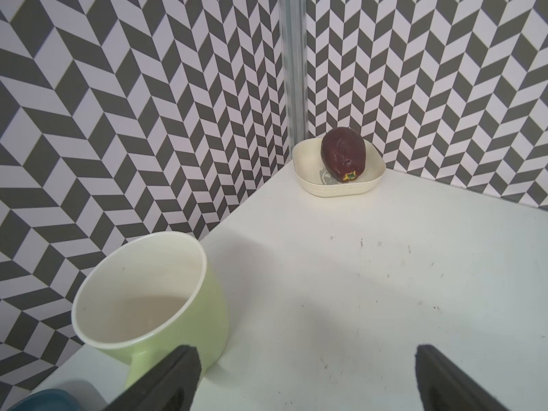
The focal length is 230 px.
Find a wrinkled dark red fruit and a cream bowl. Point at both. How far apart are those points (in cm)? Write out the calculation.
Wrinkled dark red fruit: pixel (343, 153), depth ≈ 38.8 cm
Cream bowl: pixel (303, 166), depth ≈ 44.5 cm
Gap in the image plane ≈ 6.2 cm
Depth gap = 44.5 − 38.8 = 5.7 cm
Total distance = √(gap in the image plane² + depth gap²) = √(6.2² + 5.7²) = 8.4 cm
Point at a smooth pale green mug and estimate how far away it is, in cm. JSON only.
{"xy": [194, 321], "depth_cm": 15.1}
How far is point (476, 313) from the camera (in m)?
0.240
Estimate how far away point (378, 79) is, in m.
0.399
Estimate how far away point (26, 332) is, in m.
0.266
